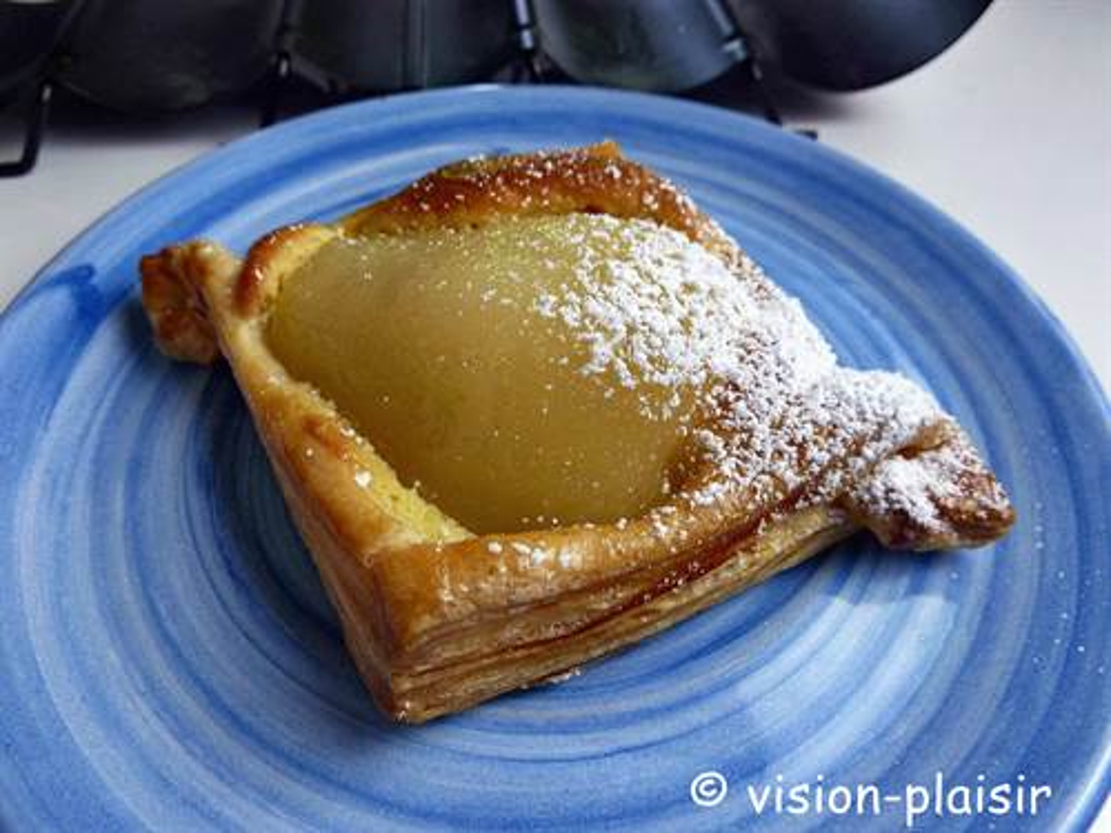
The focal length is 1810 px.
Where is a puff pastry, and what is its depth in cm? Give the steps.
Pixel: (569, 576)
Edges: (163, 349), (1009, 509)
Apparent size = sqrt((1009 - 163)^2 + (509 - 349)^2) = 861 px
Real size ≈ 14.0 cm
Distance from the camera = focal length * real size / apparent size = 1810 * 14.0 / 861 = 29.4 cm
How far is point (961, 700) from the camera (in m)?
0.285
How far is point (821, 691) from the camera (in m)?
0.287
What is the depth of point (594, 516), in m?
0.288
